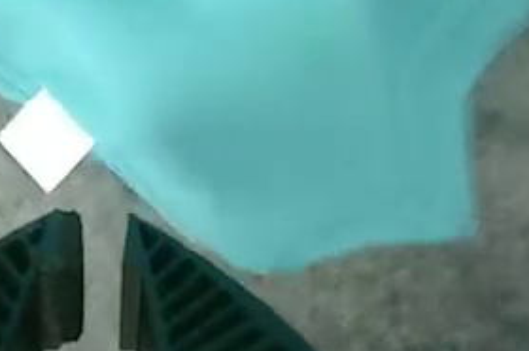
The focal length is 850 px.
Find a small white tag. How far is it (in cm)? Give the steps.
Location: (40, 136)
Edges: (17, 112), (73, 168)
Apparent size = sqrt((73 - 17)^2 + (168 - 112)^2) = 79 px
Physical size: about 1.7 cm
Distance from the camera = focal length * physical size / apparent size = 850 * 1.7 / 79 = 18.3 cm
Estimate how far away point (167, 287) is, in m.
0.118
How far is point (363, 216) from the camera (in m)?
0.184
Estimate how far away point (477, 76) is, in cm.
16.6
